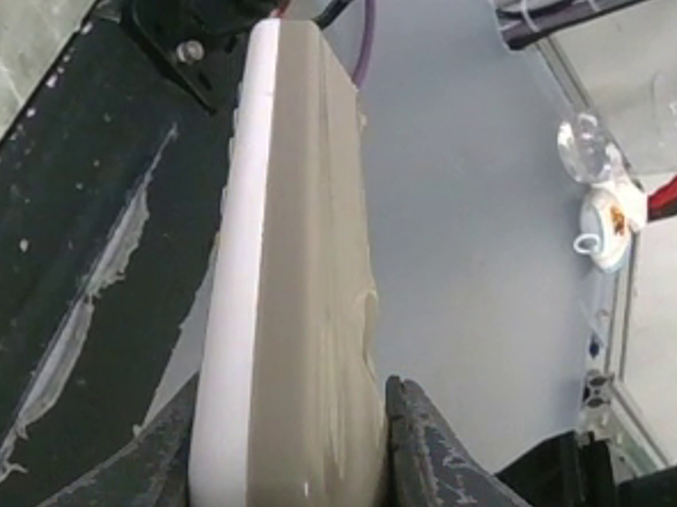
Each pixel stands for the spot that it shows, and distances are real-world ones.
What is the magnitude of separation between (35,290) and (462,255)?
36.2cm

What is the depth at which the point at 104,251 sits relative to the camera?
17.11 inches

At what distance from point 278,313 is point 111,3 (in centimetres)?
39.3

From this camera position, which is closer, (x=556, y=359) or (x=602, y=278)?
(x=556, y=359)

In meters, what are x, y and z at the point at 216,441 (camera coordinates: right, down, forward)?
(-0.013, 0.020, 0.104)

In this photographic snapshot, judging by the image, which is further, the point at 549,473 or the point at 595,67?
the point at 595,67

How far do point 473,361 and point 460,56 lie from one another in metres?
0.241

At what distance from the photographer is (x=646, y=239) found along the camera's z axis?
45.65 inches

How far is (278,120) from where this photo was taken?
156 mm

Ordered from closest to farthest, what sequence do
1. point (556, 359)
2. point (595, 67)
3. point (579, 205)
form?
point (556, 359) < point (579, 205) < point (595, 67)

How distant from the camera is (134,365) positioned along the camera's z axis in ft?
1.418

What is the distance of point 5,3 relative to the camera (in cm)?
42.7

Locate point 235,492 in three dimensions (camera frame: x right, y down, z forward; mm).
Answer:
(-10, 24, 101)

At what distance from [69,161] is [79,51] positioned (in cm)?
5.5

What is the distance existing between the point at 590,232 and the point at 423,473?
31.60 inches

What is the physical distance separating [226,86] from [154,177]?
76mm

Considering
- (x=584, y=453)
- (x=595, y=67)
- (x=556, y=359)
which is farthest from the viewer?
(x=595, y=67)

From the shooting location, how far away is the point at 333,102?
173 mm

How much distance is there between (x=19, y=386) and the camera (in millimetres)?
387

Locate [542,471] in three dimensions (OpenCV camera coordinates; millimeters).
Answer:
(118, 125, 564)

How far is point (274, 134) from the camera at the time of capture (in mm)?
152

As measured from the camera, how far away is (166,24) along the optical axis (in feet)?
1.618

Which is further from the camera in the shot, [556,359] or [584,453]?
[556,359]
